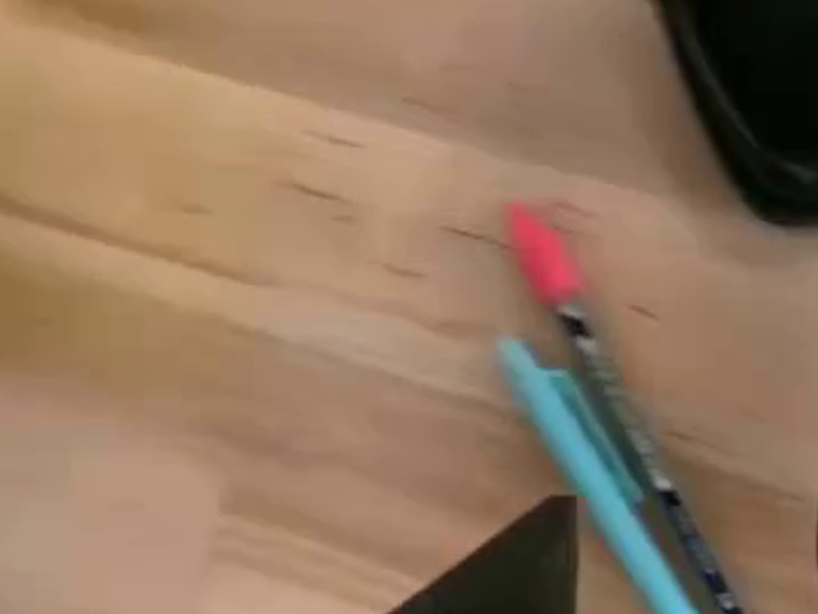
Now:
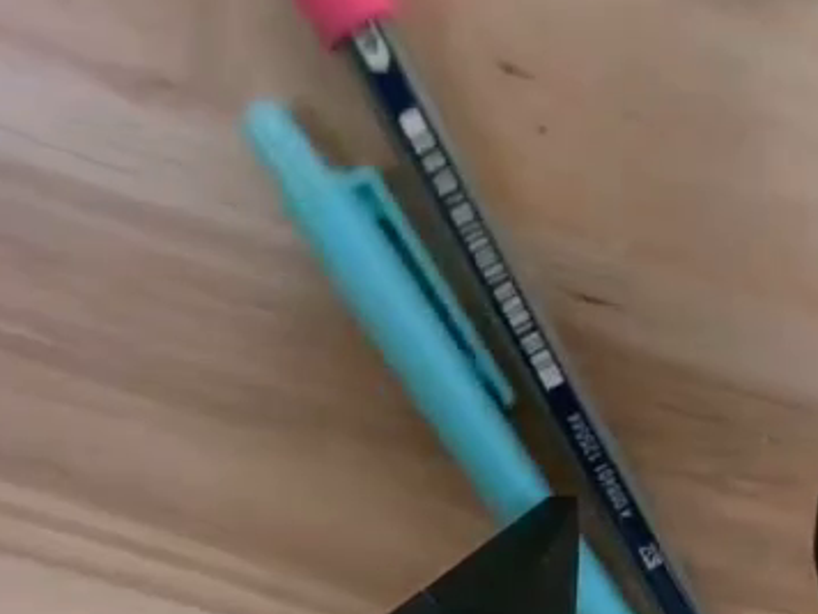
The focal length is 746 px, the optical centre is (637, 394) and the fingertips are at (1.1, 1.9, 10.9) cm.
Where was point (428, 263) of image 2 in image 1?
[591, 418]
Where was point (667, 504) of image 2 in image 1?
[739, 568]
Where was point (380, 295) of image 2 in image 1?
[562, 436]
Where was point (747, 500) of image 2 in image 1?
[793, 566]
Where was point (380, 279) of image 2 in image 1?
[562, 427]
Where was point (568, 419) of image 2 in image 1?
[671, 509]
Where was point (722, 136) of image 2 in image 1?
[764, 342]
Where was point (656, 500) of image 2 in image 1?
[731, 564]
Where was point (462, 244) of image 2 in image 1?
[609, 407]
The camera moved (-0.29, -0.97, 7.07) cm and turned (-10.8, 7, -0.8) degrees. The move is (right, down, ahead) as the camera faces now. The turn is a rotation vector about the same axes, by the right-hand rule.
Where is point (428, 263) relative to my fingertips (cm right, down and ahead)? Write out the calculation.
Match in image 1: (591, 418)
Lens distortion: small
Corrected for the turn = (591, 418) rotated by (10.8, -7, 0.8) degrees = (498, 274)
Disparity in x = 498 - 428 = 70 px
Pixels from centre = 498 - 637 = -139 px
Depth = (focal length * move right - pixels from centre * move ahead) / disparity = (746 * (-0.29) - (-139) * 7.07) / 70 = (-216.34 - (-982.73)) / 70 = 766.39 / 70 = 10.9 cm
Right of the camera = (x - centre x) * depth / focal length = (428 - 637) * 10.9 / 746 = -3.1 cm
Down from the camera = (y - centre y) * depth / focal length = (263 - 394) * 10.9 / 746 = -1.9 cm
From the fingertips = (right, down, depth) - fingertips = (-3.1, -1.9, 10.9) - (1.1, 1.9, 10.9) = (-4.2, -3.8, 0.0) cm
Between the fingers? no
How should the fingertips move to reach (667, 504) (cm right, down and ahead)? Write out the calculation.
Match in image 1: (739, 568)
Lens distortion: small
Corrected for the turn = (739, 568) rotated by (10.8, -7, 0.8) degrees = (644, 424)
Disparity in y = 424 - 504 = -80 px
Pixels from centre = 424 - 394 = 30 px
Depth = (focal length * move down - pixels from centre * move ahead) / disparity = (746 * (-0.97) - 30 * 7.07) / (-80) = (-723.62 - 212.1) / (-80) = -935.72 / (-80) = 11.7 cm
Right of the camera = (x - centre x) * depth / focal length = (667 - 637) * 11.7 / 746 = 0.5 cm
Down from the camera = (y - centre y) * depth / focal length = (504 - 394) * 11.7 / 746 = 1.7 cm
From the fingertips = (right, down, depth) - fingertips = (0.5, 1.7, 11.7) - (1.1, 1.9, 10.9) = (-0.6, -0.2, 0.8) cm
Between the fingers? maybe
